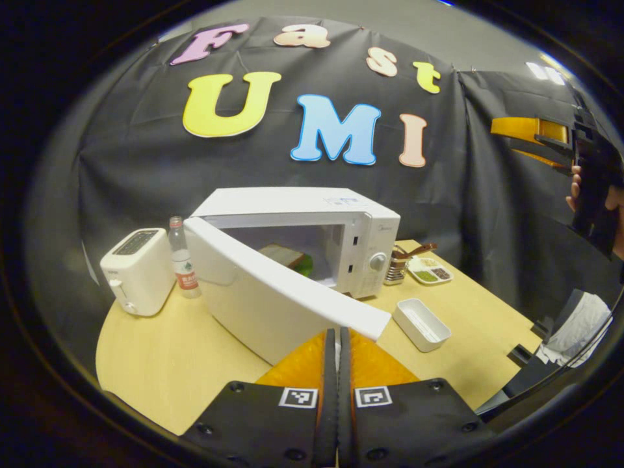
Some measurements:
greater camera distance (the sandwich @ column 285, row 255, the white microwave @ column 369, row 241): The sandwich.
the white microwave @ column 369, row 241 distance from the sandwich @ column 285, row 255: 24.8cm.
farthest of point column 441, row 372 and the small dish @ column 431, row 271: The small dish @ column 431, row 271.
range to point column 268, row 377: 7.7cm.
measured depth of point column 208, row 317: 42.2cm.
distance point column 239, row 113 to the small dish @ column 431, row 271: 93.7cm.
estimated depth of point column 494, row 225: 74.3cm.
